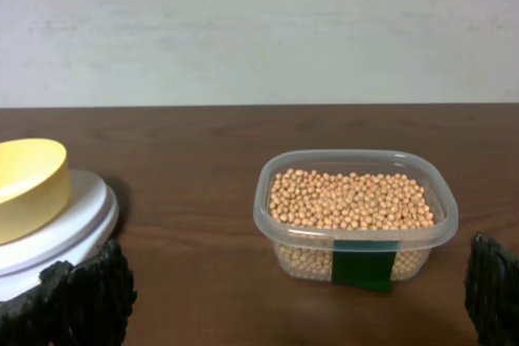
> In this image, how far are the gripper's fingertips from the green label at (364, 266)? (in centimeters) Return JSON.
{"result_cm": 18.8}
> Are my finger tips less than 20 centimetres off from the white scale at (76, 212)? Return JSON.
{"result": false}
